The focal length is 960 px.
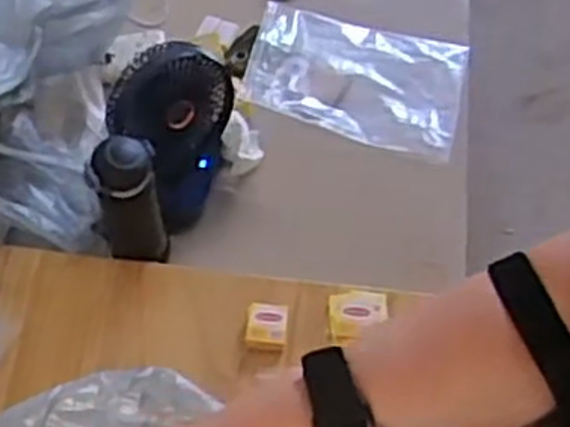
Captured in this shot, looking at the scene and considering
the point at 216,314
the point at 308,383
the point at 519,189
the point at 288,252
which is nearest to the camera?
the point at 308,383

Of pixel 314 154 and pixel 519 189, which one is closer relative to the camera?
pixel 314 154

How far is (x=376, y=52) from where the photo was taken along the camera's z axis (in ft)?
4.42

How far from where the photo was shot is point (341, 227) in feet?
4.11

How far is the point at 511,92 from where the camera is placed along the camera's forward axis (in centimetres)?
193.9

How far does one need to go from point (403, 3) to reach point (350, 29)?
13.04 inches

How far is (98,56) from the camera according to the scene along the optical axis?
1.32 metres

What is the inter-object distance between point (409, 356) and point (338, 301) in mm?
620

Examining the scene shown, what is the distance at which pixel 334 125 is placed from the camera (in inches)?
50.14

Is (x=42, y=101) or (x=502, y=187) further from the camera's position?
(x=502, y=187)

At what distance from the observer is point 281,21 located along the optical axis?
1355mm

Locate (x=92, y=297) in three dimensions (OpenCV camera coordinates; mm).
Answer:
(-219, 96, 1106)

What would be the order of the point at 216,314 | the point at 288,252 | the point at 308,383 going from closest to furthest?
the point at 308,383, the point at 216,314, the point at 288,252

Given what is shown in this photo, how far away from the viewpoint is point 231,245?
123.0 cm

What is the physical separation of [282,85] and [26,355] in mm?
486

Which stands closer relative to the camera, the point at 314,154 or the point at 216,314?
the point at 216,314

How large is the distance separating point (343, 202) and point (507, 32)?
918 millimetres

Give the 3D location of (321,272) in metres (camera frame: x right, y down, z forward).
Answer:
(0.047, 0.075, 1.238)

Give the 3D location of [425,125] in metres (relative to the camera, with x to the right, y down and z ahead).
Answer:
(0.190, -0.118, 1.286)

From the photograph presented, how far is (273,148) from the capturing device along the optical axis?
1255mm

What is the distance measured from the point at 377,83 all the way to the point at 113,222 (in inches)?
16.26

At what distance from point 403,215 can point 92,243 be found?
0.40m

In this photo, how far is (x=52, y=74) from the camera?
1297 mm
